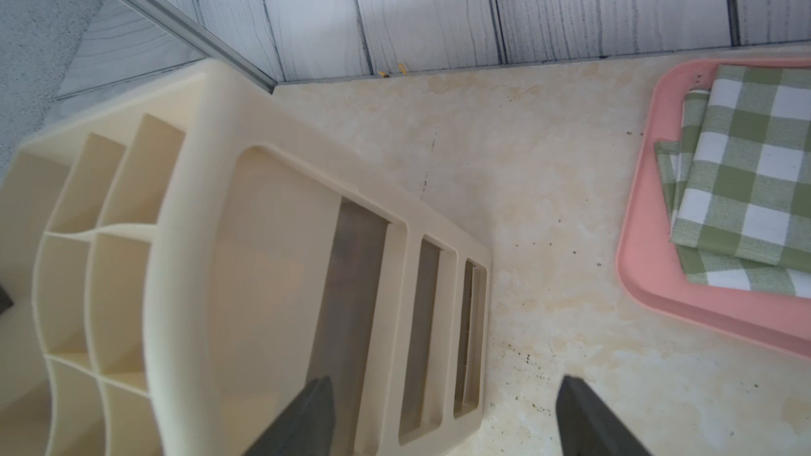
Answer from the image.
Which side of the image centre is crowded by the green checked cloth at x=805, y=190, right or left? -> right
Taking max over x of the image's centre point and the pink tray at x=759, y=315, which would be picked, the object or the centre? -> the object
